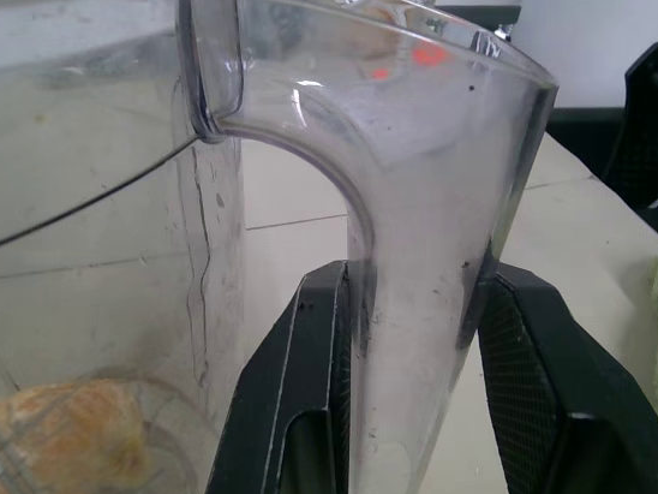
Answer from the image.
depth of the point at (x=358, y=196)
A rough figure will do. Write numbers in words. -> Eight centimetres.
depth of the point at (x=330, y=287)
A rough figure will do. Write numbers in words. -> Eight centimetres.
depth of the point at (x=623, y=372)
A rough figure will do. Write numbers in words. -> Six centimetres.
depth of the point at (x=506, y=345)
A rough figure will do. Write numbers in words. -> Seven centimetres.
depth of the point at (x=202, y=130)
A rough figure will do. Write numbers in words. -> Eight centimetres.
depth of the point at (x=334, y=454)
A rough figure will do. Write numbers in words. -> Six centimetres.
